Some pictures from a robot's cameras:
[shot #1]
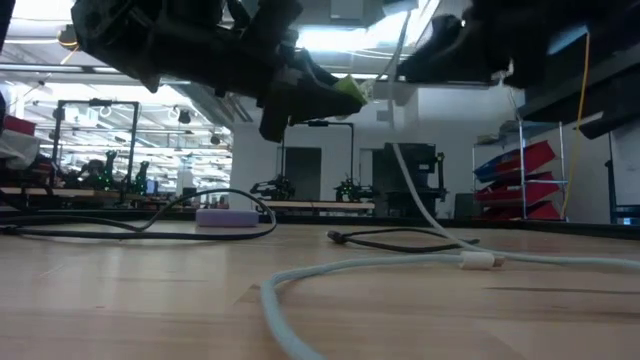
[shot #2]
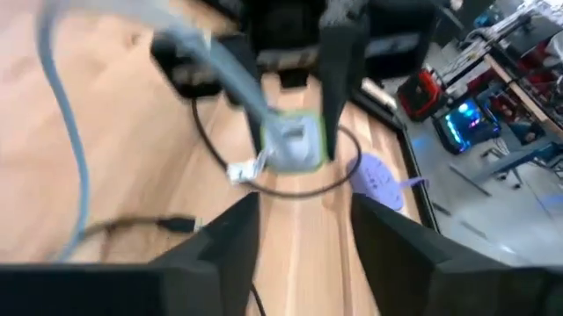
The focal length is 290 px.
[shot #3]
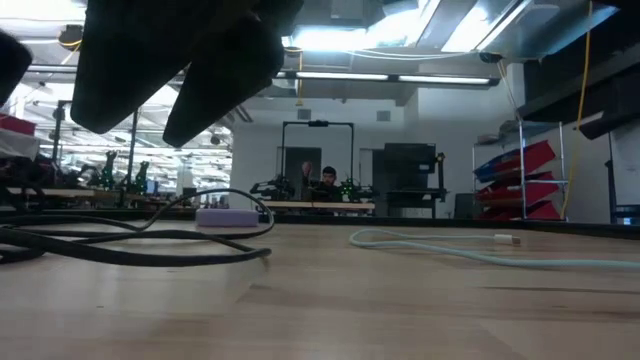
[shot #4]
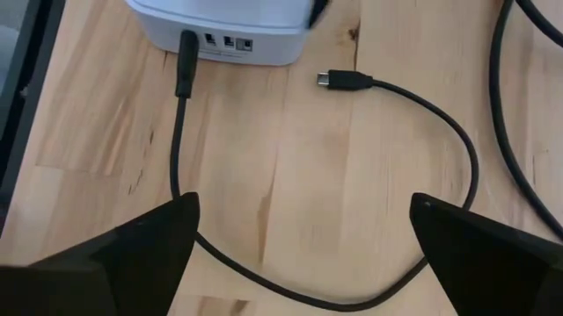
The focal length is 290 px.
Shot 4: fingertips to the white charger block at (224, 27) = Left by 3.8 centimetres; up by 6.6 centimetres; forward by 6.1 centimetres
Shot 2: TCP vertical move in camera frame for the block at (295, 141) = Up
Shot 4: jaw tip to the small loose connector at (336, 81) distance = 10.2 centimetres
